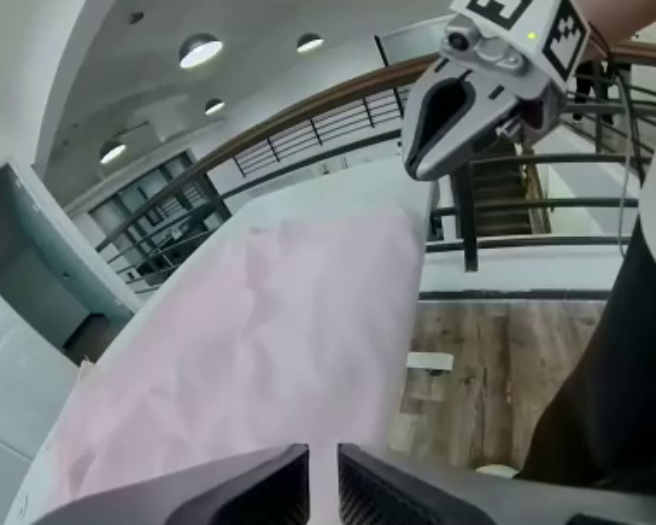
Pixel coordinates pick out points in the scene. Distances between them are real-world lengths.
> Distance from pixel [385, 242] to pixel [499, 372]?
Somewhere around 82.5 cm.
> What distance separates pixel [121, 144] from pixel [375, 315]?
582.0 cm or so.
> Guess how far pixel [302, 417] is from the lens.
Roughly 15.8 cm from the viewpoint.
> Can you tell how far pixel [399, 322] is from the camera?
21.0 cm.
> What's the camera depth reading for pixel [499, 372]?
That's 76.8 cm.
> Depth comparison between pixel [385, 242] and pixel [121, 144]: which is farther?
It's pixel [121, 144].
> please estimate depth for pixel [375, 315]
Maybe 21.8 cm.
